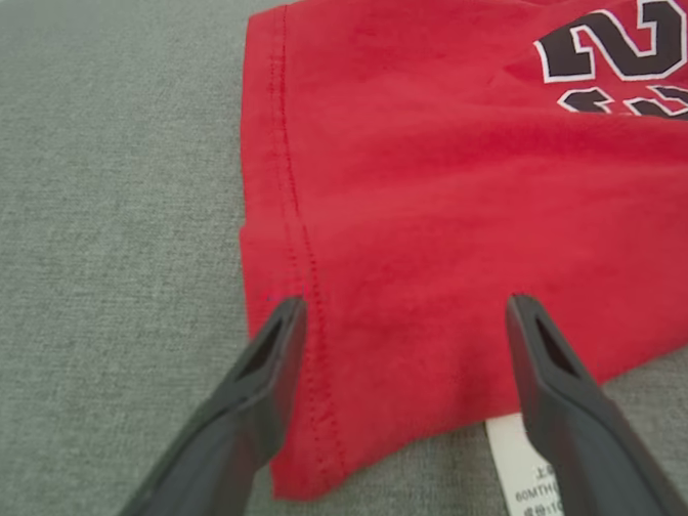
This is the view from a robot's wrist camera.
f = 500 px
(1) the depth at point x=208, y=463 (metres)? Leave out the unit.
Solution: 0.071
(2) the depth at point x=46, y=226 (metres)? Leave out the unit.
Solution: 0.181
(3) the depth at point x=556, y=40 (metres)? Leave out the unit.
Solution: 0.247
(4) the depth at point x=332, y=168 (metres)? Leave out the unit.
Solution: 0.193
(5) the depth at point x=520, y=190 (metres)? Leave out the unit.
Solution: 0.181
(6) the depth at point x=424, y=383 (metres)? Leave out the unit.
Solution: 0.134
